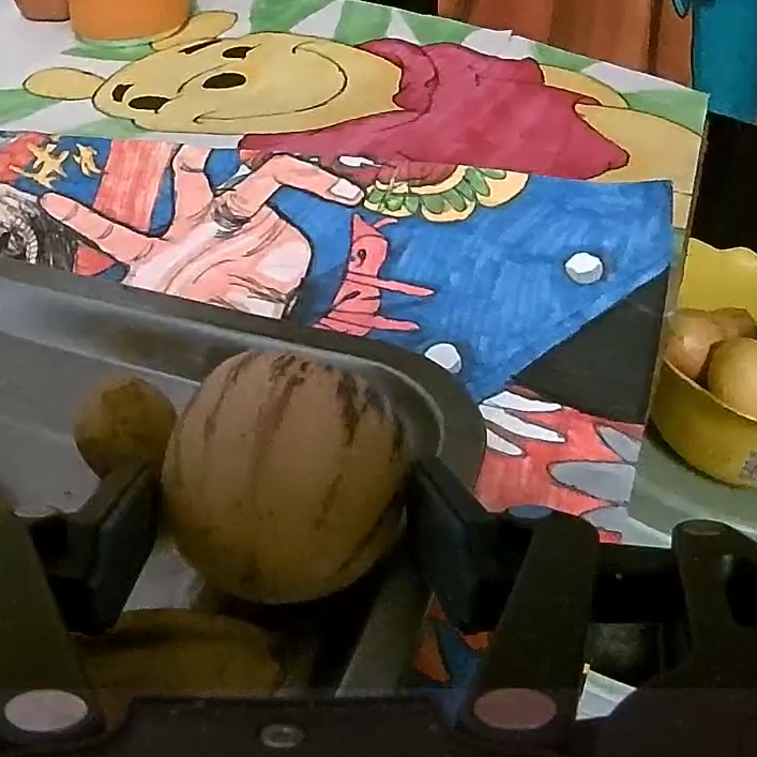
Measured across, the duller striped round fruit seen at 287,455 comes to 39 millimeters.
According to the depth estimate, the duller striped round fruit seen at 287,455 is 123 millimeters from the camera.
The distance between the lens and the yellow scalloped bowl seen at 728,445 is 452 millimeters.
